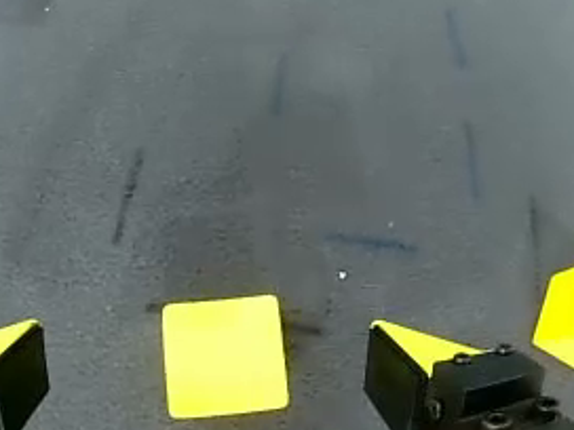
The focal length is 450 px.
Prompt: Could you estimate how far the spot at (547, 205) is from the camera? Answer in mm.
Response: 170 millimeters.

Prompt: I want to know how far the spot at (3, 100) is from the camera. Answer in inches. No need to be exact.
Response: 6 inches.

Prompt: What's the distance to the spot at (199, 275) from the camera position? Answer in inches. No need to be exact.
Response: 6 inches.

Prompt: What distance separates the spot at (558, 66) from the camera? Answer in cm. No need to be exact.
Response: 20 centimeters.

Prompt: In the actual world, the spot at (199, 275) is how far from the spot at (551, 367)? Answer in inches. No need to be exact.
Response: 6 inches.

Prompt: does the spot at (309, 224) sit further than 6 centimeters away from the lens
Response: Yes.

